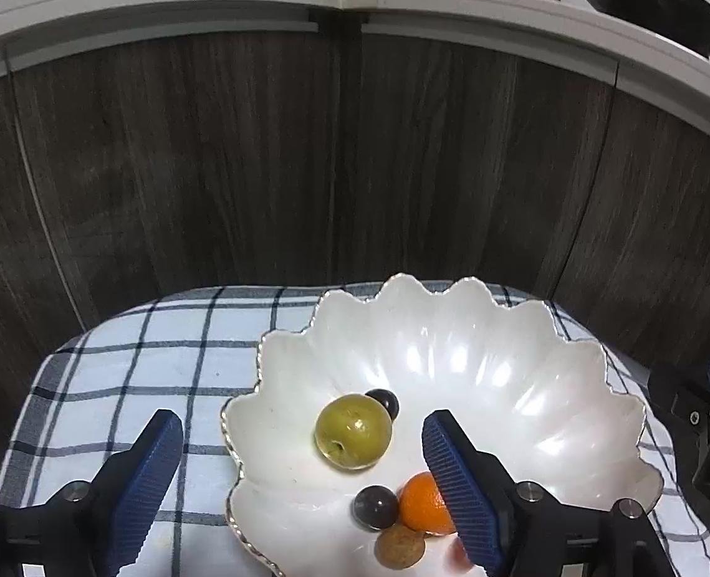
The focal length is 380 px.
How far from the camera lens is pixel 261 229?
1.780 ft

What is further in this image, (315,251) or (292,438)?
(315,251)

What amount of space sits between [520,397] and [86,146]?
45.6cm

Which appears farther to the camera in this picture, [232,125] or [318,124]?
[318,124]

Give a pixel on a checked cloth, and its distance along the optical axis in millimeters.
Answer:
(133, 364), 287 millimeters

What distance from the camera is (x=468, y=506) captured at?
3.15 inches

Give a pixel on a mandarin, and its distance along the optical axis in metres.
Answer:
[419,505], 0.185 metres

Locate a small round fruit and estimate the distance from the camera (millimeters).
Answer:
[399, 546], 177 millimeters

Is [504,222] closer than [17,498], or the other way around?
[17,498]

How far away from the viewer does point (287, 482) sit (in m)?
0.21

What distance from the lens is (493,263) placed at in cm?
51.5

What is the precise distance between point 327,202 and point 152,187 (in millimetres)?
325

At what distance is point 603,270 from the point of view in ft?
1.35

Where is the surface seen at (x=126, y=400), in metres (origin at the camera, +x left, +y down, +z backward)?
(0.180, 0.089, -0.257)

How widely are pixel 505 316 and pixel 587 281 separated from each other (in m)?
0.22

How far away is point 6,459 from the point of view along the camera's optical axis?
178 millimetres

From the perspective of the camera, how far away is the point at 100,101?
277 mm

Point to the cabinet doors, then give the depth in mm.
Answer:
[245, 152], 458 mm

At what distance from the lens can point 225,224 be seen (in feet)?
1.59

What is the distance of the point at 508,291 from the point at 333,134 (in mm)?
358

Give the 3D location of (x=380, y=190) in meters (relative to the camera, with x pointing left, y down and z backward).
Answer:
(-0.042, -0.151, -0.582)
